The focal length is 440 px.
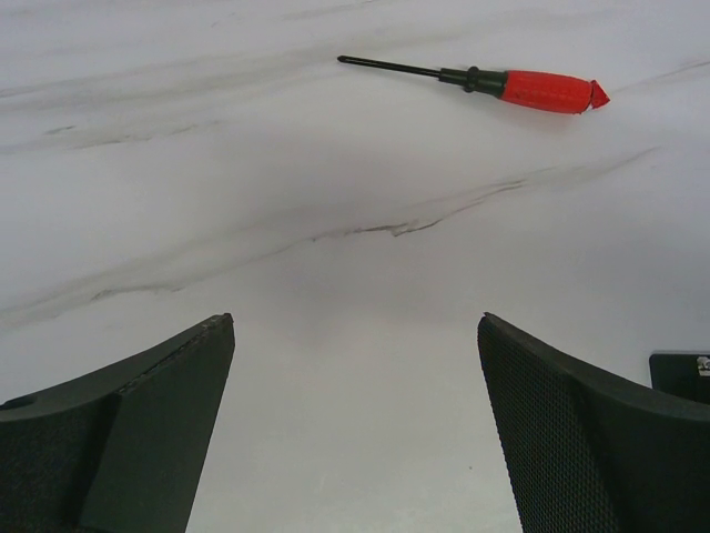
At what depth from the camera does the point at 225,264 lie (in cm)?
25.4

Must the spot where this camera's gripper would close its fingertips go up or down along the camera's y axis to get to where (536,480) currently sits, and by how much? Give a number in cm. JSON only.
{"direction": "down", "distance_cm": 3.2}

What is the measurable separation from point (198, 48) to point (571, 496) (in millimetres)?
312

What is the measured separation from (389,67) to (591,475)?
0.27 metres

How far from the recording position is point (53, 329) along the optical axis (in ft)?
0.78

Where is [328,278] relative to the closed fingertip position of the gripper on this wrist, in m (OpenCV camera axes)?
(-0.009, -0.012, 0.108)

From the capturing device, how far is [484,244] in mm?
270

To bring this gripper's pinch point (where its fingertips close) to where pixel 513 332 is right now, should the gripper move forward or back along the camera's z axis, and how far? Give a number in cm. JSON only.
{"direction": "back", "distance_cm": 2.8}

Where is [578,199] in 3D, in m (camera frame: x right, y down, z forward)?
(0.146, -0.045, 0.283)

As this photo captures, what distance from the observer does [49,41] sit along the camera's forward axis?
27.7 centimetres

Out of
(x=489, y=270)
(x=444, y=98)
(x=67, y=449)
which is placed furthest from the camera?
(x=444, y=98)

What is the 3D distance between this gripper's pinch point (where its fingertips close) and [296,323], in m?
0.10

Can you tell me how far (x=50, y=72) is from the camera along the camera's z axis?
272 millimetres

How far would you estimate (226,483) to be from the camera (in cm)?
22.9

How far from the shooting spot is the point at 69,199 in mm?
255

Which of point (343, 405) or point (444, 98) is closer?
point (343, 405)

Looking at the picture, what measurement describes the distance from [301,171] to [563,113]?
184 mm

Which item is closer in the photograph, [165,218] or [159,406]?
[159,406]

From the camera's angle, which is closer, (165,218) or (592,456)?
(592,456)

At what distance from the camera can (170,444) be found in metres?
0.10

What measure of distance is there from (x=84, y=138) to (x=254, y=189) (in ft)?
0.36

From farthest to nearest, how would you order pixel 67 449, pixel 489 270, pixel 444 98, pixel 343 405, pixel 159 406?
pixel 444 98
pixel 489 270
pixel 343 405
pixel 159 406
pixel 67 449

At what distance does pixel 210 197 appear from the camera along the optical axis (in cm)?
26.3

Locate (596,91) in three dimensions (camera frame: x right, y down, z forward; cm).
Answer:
(16.6, -12.1, 29.6)

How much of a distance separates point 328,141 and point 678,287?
0.24 m

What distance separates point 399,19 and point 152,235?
0.726ft

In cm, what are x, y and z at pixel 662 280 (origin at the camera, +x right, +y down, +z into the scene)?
(19.7, 0.8, 27.5)
